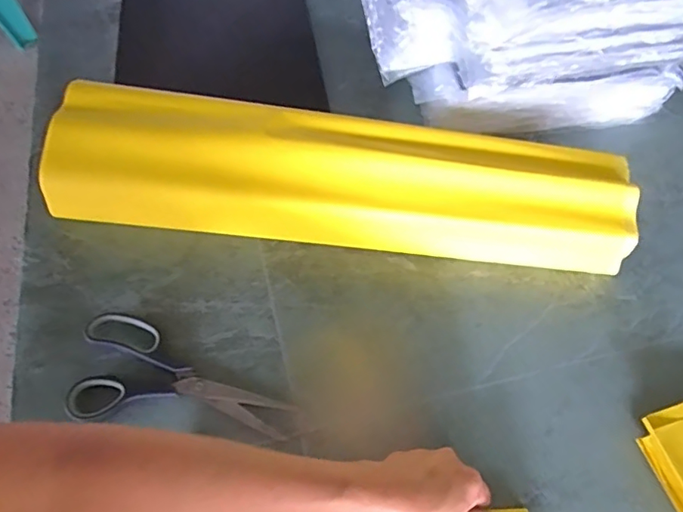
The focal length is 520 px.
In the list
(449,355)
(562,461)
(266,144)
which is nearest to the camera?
(562,461)

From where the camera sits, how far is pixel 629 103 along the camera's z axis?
0.65 metres

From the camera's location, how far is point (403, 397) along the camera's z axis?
0.46m

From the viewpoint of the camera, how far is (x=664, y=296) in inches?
20.74

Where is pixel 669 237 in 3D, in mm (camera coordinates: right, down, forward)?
(366, -21, 567)

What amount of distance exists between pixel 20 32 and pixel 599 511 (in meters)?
2.73

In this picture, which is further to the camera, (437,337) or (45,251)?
(45,251)

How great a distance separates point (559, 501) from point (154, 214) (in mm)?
474

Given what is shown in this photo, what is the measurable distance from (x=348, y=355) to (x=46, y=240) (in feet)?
1.15

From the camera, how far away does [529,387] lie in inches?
18.21

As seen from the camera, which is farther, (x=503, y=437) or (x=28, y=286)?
(x=28, y=286)

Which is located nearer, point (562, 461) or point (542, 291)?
point (562, 461)

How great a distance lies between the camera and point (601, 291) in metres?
0.53

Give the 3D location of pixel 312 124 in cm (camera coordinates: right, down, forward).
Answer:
(-2.9, -13.2, 53.2)

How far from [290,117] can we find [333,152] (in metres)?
0.06

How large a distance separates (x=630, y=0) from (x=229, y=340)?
50.0 cm

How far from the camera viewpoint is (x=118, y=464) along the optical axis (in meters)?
0.28

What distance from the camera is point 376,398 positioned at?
46.0 cm

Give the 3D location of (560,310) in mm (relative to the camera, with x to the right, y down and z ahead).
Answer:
(221, 55, 513)

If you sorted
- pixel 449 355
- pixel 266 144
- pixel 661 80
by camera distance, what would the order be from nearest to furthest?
pixel 449 355 → pixel 266 144 → pixel 661 80

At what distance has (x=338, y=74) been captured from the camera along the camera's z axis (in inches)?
29.13

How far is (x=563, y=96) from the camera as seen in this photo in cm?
61.8

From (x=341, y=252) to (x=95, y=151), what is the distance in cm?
26.9
